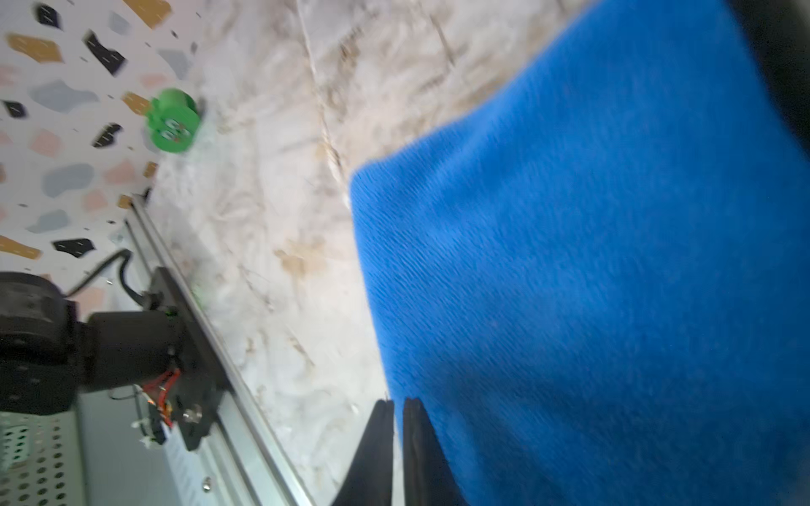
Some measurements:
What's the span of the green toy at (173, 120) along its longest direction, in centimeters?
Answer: 6.8 cm.
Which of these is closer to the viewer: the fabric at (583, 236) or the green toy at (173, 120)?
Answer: The fabric.
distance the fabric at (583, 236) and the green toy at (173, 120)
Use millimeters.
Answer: 417 mm.
